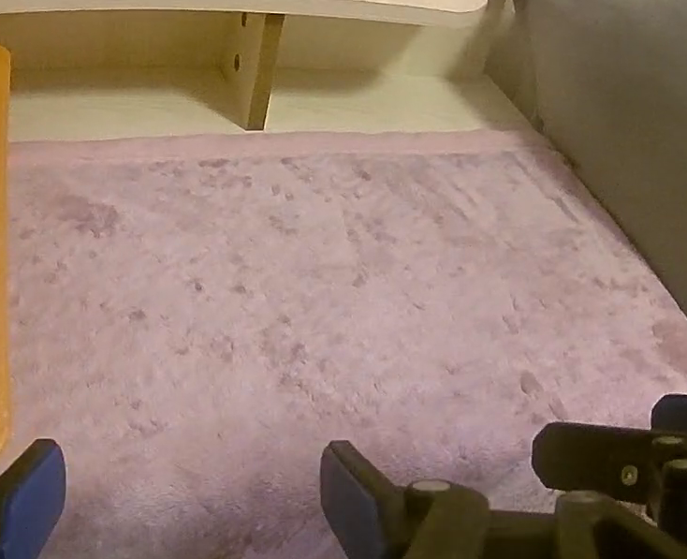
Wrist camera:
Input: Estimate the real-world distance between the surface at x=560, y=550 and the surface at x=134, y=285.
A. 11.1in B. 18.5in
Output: A.
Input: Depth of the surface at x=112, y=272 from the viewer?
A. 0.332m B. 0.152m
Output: A.
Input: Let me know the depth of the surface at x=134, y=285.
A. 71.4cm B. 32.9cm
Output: B.
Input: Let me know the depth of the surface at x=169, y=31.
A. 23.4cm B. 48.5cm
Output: B.
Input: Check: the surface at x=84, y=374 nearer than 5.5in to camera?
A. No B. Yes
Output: A.
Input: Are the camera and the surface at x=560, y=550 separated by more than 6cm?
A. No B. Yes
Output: B.
